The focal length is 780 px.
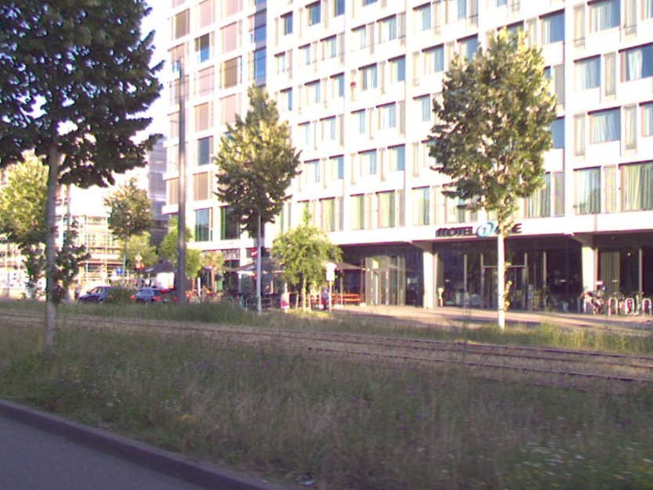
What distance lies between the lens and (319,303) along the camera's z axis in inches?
2071

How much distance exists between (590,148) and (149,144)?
106ft

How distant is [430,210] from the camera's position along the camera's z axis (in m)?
47.8

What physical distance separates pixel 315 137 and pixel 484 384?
48464mm

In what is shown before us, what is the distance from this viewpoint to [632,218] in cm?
3778

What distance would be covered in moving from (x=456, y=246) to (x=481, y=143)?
29870mm

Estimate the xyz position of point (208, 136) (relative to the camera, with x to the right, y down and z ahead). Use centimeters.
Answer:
(-1045, -940, 7020)

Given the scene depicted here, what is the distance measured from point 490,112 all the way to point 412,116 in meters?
30.1

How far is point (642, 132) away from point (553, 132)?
21744 mm

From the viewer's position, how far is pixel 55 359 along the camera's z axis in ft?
36.8

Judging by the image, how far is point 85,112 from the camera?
11681mm

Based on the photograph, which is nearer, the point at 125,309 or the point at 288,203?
the point at 288,203

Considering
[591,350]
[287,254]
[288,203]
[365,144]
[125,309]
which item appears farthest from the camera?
[365,144]

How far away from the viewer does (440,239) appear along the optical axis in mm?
47025

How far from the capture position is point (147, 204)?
33854 millimetres

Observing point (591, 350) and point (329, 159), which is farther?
point (329, 159)

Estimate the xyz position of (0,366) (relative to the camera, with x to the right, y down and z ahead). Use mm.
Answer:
(-4540, 1651, 11016)

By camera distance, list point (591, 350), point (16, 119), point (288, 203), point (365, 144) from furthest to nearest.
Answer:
point (365, 144)
point (288, 203)
point (591, 350)
point (16, 119)

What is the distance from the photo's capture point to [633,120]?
3817 cm

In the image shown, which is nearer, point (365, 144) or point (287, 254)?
point (287, 254)

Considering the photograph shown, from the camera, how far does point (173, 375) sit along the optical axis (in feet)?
29.1

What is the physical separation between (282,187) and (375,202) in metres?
26.1

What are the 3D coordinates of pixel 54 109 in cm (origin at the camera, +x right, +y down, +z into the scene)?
(-388, -190, 1135)
